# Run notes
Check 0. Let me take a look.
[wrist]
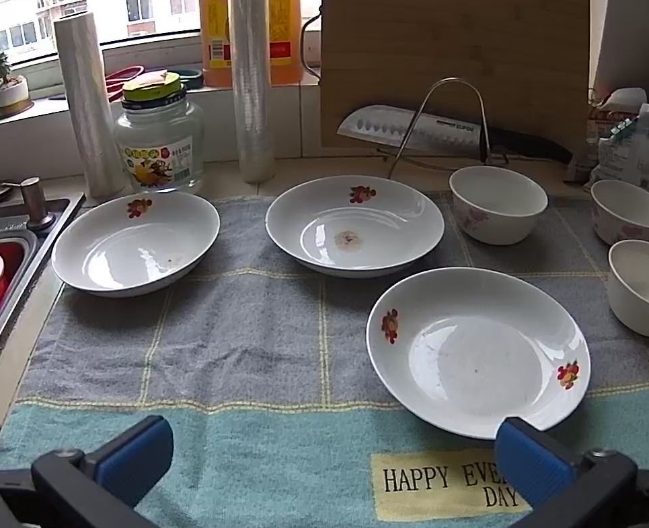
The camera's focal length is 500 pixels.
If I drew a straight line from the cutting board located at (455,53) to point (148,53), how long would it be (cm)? 46.6 centimetres
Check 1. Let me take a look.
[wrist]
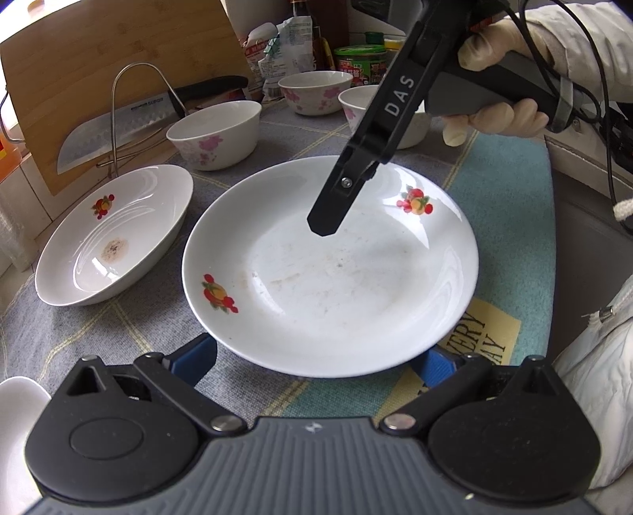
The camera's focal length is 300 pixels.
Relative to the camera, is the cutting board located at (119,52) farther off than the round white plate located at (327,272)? Yes
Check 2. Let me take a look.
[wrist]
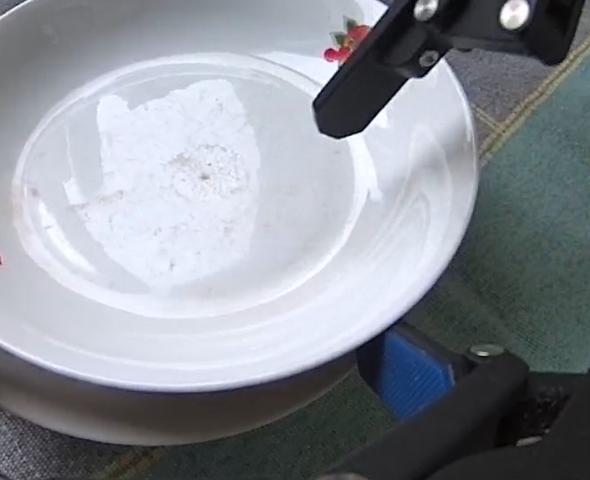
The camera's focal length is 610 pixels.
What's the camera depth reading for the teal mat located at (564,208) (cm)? 25.6 centimetres
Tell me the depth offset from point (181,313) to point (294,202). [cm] 2.8 centimetres
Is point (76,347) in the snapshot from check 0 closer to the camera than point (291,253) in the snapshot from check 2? No
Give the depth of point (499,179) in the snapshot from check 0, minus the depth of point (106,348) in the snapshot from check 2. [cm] 42.0 centimetres
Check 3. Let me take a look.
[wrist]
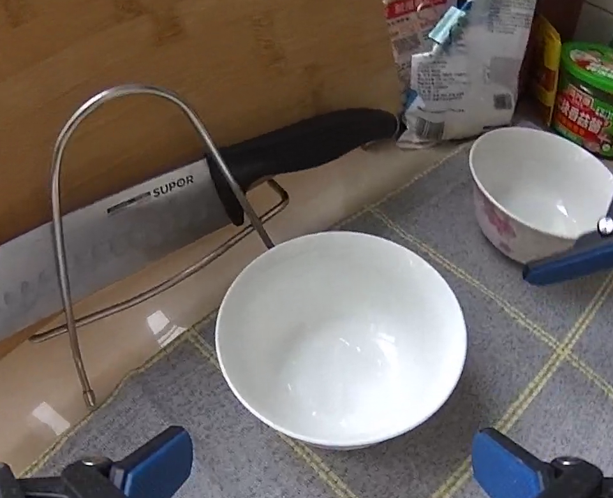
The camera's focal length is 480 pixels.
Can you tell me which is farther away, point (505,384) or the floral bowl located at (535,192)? The floral bowl located at (535,192)
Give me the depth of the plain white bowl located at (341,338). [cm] 25.9 centimetres
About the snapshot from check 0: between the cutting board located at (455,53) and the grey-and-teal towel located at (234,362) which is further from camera The cutting board
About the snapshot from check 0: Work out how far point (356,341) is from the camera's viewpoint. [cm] 41.7 centimetres
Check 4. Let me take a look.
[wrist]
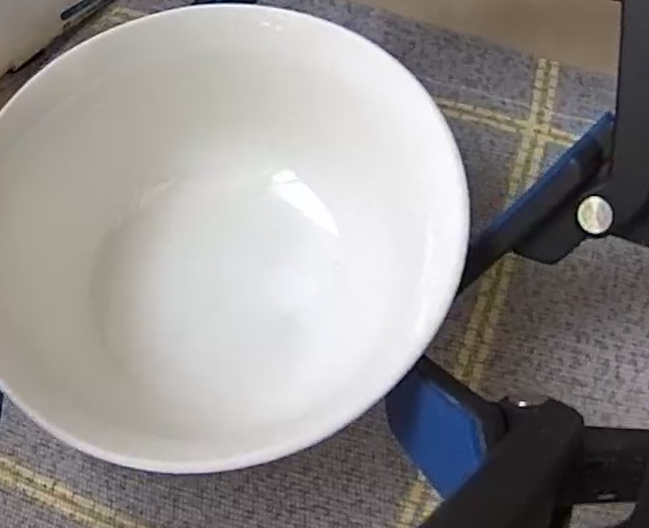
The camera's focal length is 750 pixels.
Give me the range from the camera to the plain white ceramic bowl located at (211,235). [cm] 17.6 centimetres
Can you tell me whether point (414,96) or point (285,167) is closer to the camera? Point (414,96)
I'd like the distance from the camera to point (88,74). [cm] 16.4 centimetres
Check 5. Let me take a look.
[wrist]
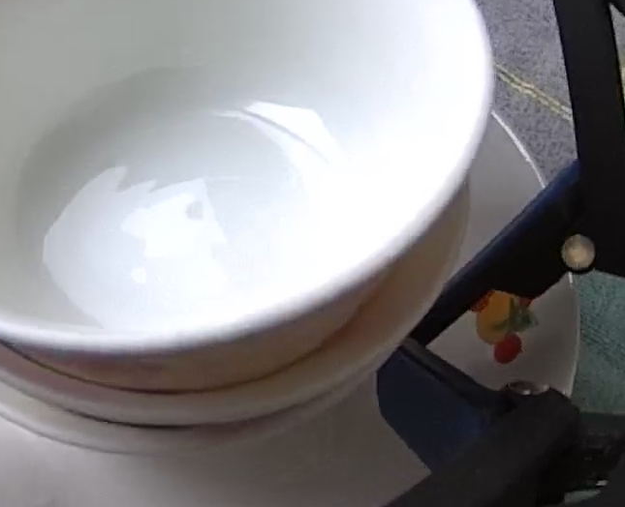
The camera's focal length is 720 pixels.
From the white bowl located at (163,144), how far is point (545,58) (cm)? 19.3 centimetres
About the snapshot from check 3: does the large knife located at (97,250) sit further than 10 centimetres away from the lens Yes
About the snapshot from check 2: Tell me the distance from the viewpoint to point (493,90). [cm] 29.3 centimetres
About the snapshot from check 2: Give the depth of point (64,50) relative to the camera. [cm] 20.0 centimetres
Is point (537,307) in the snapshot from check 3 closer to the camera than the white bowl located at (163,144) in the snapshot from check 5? No
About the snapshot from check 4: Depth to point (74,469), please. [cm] 17.9 centimetres
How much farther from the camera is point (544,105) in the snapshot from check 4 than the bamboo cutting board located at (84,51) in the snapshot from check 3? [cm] 3.5 centimetres
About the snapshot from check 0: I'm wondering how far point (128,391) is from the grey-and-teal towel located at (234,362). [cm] 9.0 centimetres
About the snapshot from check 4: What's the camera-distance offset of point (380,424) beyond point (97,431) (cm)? 5.3 centimetres
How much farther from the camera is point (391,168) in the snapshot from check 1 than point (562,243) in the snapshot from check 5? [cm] 7.9 centimetres
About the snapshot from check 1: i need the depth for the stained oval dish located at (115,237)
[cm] 24.0 centimetres
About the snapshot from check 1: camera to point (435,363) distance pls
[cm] 10.7 centimetres
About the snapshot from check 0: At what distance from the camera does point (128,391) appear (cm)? 37.3 centimetres
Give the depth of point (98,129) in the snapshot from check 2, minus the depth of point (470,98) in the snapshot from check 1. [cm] 4.8 centimetres
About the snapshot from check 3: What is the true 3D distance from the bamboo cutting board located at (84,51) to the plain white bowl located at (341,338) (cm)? 20.1 centimetres
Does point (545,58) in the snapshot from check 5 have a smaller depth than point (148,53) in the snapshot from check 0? Yes
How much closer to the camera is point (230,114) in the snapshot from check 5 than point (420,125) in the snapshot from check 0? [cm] 43.9 centimetres
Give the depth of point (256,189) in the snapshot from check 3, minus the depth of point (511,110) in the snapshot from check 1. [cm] 15.1 centimetres
